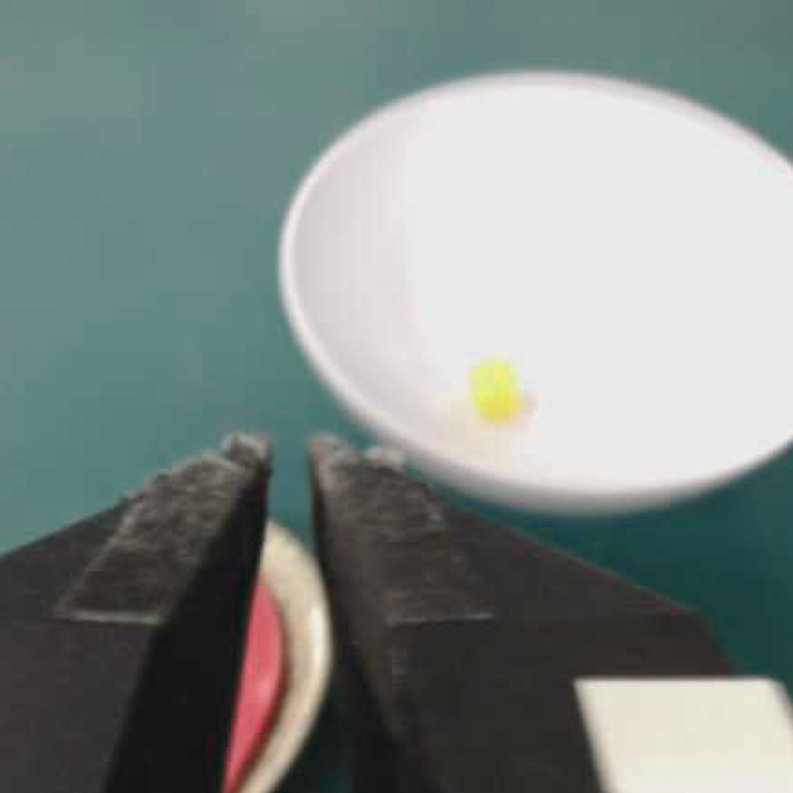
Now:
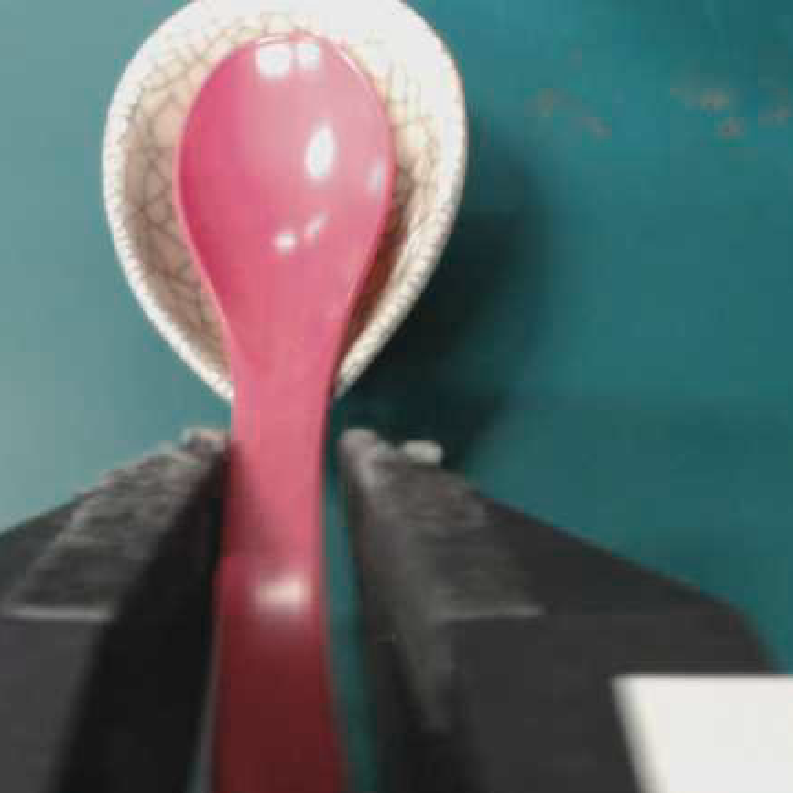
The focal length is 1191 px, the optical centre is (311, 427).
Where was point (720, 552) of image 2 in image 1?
out of view
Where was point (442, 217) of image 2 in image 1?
[299, 729]
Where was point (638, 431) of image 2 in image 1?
out of view
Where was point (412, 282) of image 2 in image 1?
[271, 778]
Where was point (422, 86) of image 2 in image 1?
[304, 623]
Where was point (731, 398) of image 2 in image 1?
out of view
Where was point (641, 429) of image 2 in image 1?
out of view
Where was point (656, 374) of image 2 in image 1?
out of view
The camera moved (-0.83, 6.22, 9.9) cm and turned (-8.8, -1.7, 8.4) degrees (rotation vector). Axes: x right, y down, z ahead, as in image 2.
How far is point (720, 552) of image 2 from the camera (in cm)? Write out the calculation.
Match in image 1: out of view, so can't triangulate
Depth ~ 19.2 cm
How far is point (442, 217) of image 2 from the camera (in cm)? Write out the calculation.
Match in image 1: (299, 729)
Lens distortion: small
With the camera's turn undone = (299, 729) rotated by (8.8, 1.7, -8.4) degrees = (364, 537)
Disparity in y = 537 - 217 = 320 px
Pixels from centre = 537 - 427 = 110 px
Depth = (focal length * move down - pixels from centre * move ahead) / disparity = (1191 * 6.22 - 110 * 9.9) / 320 = (7408.02 - 1089) / 320 = 6319.02 / 320 = 19.7 cm
